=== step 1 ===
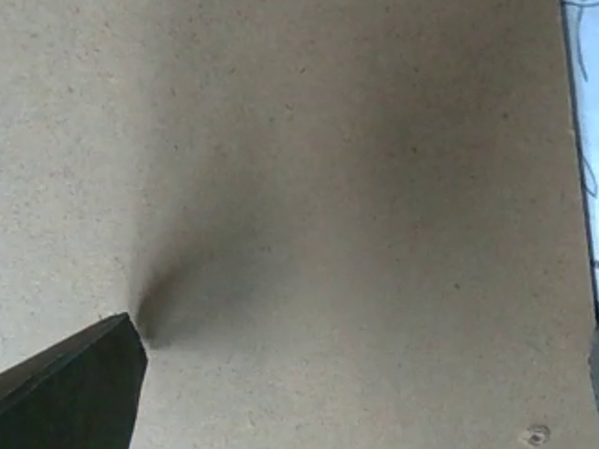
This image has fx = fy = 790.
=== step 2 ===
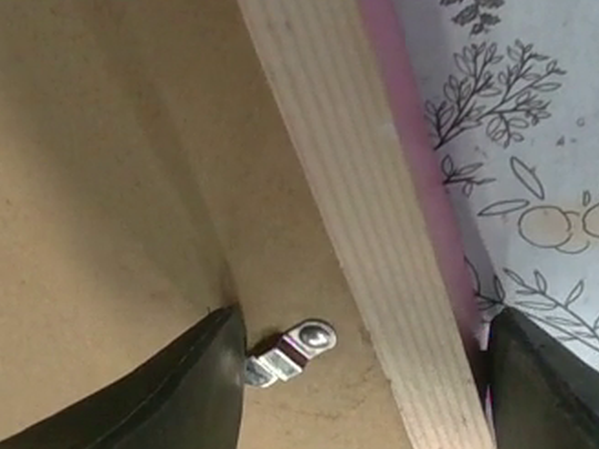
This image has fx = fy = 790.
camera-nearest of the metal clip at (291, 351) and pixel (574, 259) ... pixel (574, 259)
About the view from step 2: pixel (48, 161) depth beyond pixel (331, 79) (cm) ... 2.8
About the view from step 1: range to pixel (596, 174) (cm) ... 13.2
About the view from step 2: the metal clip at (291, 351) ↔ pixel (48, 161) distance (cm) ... 5.9
